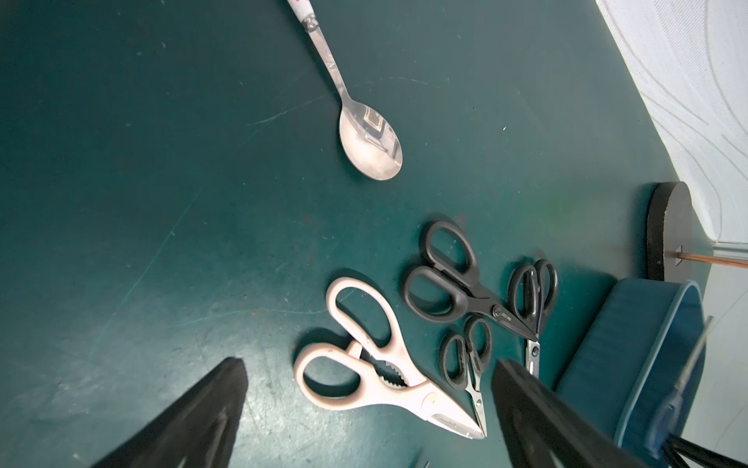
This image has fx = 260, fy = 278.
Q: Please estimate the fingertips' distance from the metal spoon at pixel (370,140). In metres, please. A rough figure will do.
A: 0.12
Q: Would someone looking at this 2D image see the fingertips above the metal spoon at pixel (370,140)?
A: no
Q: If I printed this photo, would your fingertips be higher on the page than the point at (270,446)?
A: yes
